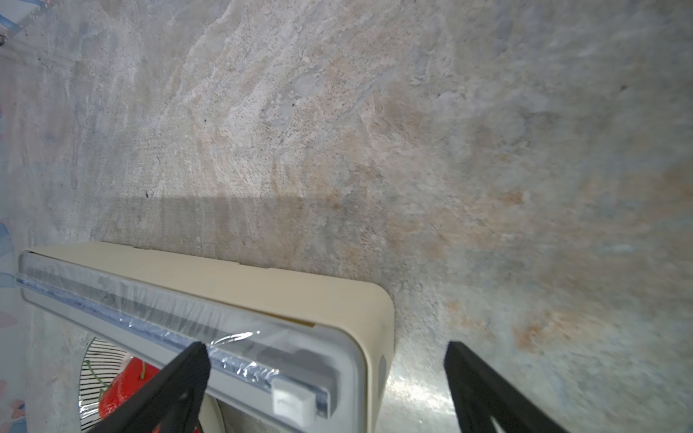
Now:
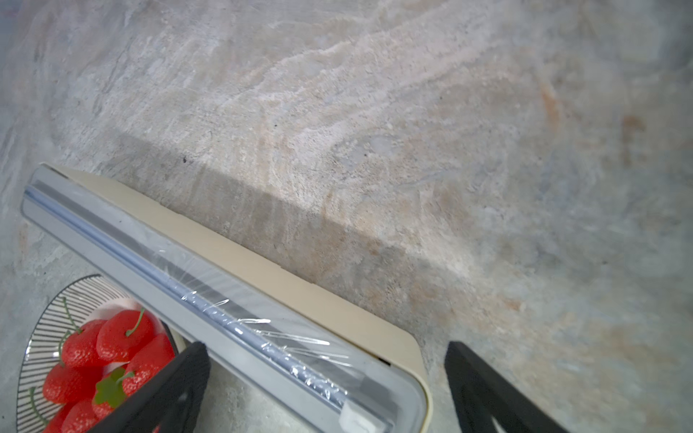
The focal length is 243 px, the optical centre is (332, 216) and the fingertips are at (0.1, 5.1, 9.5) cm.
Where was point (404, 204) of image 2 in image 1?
[348, 138]
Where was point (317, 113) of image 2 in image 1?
[235, 86]
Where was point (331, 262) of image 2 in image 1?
[298, 236]
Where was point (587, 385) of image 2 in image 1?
[653, 265]
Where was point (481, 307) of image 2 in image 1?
[474, 218]
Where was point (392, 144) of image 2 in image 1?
[315, 78]
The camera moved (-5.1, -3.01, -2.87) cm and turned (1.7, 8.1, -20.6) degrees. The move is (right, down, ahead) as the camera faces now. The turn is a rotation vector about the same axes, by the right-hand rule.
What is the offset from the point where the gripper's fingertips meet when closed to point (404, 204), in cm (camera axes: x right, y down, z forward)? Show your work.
Same point in image 1: (348, 138)
Lens distortion: small
With the camera's turn undone = (348, 138) rotated by (-1.7, -8.1, 20.6) degrees = (339, 151)
Disparity in x = 339 - 404 = -65 px
Pixels from centre = 339 - 332 = 7 px
Depth = (focal length * move right - pixels from centre * move ahead) / disparity = (243 * (-5.1) - 7 * (-2.87)) / (-65) = (-1239.3 - (-20.09)) / (-65) = -1219.21 / (-65) = 18.8 cm
Right of the camera = (x - centre x) * depth / focal length = (404 - 332) * 18.8 / 243 = 5.6 cm
Down from the camera = (y - centre y) * depth / focal length = (204 - 216) * 18.8 / 243 = -0.9 cm
Offset = (right, down, depth) - fingertips = (5.6, -0.9, 18.8) - (0.1, 5.1, 9.5) = (5.5, -6.0, 9.3) cm
Would the fingertips close on that exact spot? no
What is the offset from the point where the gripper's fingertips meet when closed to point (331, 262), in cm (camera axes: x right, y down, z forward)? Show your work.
Same point in image 1: (298, 236)
Lens distortion: small
With the camera's turn undone = (298, 236) rotated by (-1.7, -8.1, 20.6) degrees = (256, 224)
Disparity in x = 256 - 331 = -75 px
Pixels from centre = 256 - 332 = -76 px
Depth = (focal length * move right - pixels from centre * move ahead) / disparity = (243 * (-5.1) - (-76) * (-2.87)) / (-75) = (-1239.3 - 218.12) / (-75) = -1457.42 / (-75) = 19.4 cm
Right of the camera ≈ -0.1 cm
Down from the camera ≈ 3.5 cm
Offset = (right, down, depth) - fingertips = (-0.1, 3.5, 19.4) - (0.1, 5.1, 9.5) = (-0.2, -1.6, 9.9) cm
Would the fingertips close on that exact spot? no
